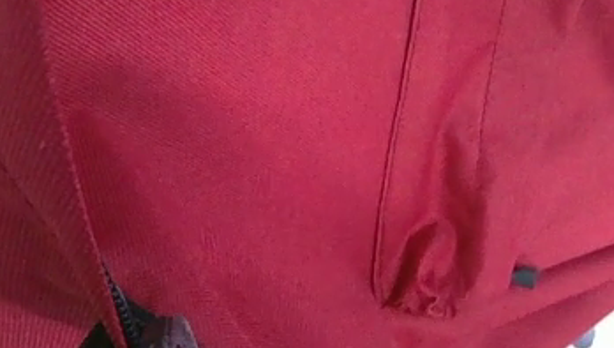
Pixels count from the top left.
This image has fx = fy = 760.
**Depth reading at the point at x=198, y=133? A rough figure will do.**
roughly 24 cm

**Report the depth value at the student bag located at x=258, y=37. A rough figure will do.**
roughly 24 cm

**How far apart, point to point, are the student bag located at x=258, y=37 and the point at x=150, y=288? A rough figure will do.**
roughly 8 cm

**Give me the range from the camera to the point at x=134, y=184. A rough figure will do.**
roughly 22 cm

